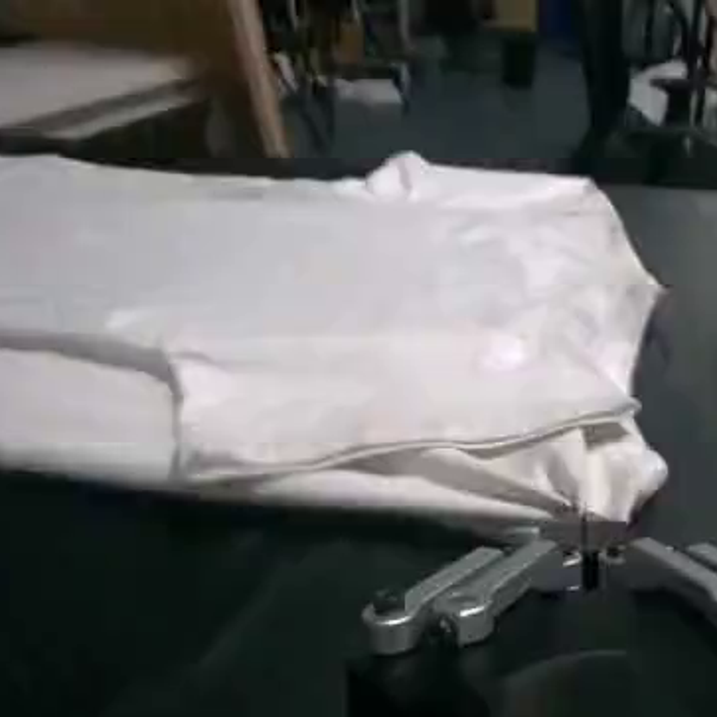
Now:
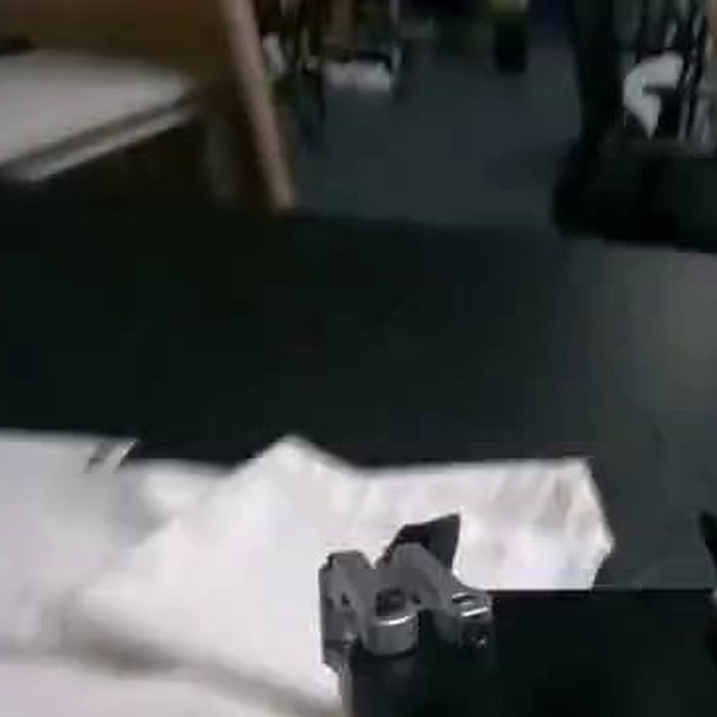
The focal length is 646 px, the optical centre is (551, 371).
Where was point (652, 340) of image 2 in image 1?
[663, 262]
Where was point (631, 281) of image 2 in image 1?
[639, 213]
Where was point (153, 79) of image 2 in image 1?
[154, 65]
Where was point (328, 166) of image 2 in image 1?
hidden
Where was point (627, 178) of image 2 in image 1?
[635, 165]
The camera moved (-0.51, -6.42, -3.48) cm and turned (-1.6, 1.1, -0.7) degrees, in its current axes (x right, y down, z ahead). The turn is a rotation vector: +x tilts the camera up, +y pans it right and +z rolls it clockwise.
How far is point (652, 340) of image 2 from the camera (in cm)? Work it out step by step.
Match in image 1: (663, 262)
Lens distortion: small
With the camera's turn undone = (663, 262) rotated by (1.6, -1.1, 0.7) degrees = (652, 245)
Disparity in y = 245 − 340 = -95 px
Pixels from centre = 245 − 371 = -126 px
Depth = (focal length × move down − pixels from centre × move ahead) / disparity = (646 × (-6.42) − (-126) × (-3.48)) / (-95) = (-4147.32 − 438.48) / (-95) = -4585.8 / (-95) = 48.3 cm
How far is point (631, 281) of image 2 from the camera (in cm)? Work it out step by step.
Match in image 1: (639, 213)
Lens distortion: small
With the camera's turn undone = (639, 213) rotated by (1.6, -1.1, 0.7) degrees = (629, 195)
Disparity in y = 195 − 281 = -86 px
Pixels from centre = 195 − 371 = -176 px
Depth = (focal length × move down − pixels from centre × move ahead) / disparity = (646 × (-6.42) − (-176) × (-3.48)) / (-86) = (-4147.32 − 612.48) / (-86) = -4759.8 / (-86) = 55.3 cm
